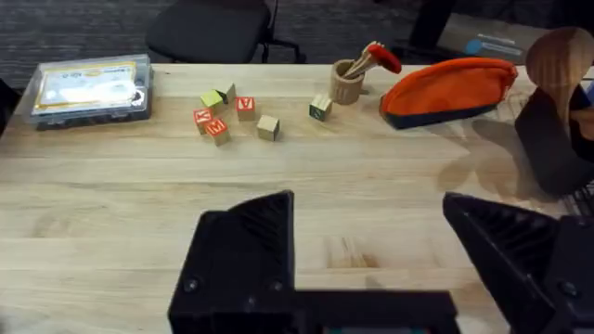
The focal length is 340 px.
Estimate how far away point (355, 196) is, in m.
0.536
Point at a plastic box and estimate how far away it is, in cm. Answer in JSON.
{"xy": [93, 88], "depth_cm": 60.1}
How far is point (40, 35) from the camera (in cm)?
209.8
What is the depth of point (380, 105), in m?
0.620
